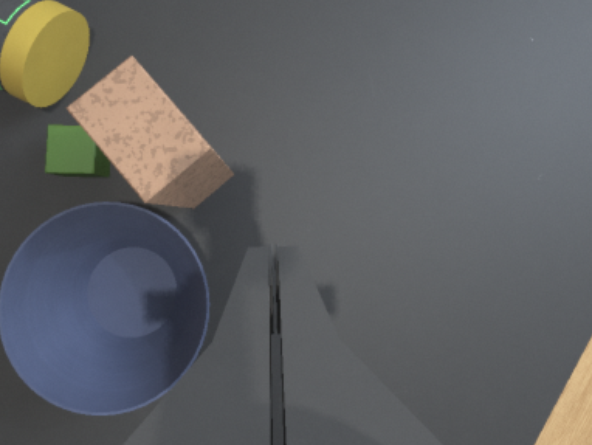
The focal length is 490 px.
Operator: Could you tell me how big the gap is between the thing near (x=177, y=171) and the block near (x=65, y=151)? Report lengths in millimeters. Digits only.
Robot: 23
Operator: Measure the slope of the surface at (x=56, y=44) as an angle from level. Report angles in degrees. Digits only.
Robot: 90
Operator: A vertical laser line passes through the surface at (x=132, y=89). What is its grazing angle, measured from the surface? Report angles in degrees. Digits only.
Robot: 90
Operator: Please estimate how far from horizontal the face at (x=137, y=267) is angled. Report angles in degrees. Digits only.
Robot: 0
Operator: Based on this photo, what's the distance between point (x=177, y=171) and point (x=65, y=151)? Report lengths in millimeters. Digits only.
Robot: 137
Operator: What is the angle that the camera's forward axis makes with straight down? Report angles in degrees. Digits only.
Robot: 3
